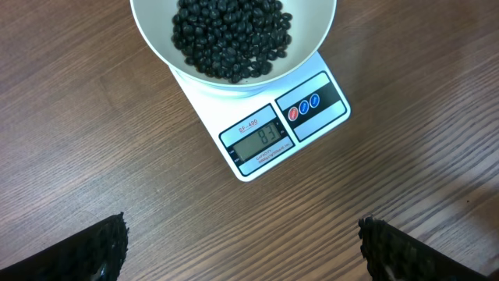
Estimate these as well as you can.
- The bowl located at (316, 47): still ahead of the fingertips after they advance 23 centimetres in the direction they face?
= No.
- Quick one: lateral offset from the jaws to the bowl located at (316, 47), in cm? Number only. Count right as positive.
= 5.4
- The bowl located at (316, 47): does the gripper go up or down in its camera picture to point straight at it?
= up
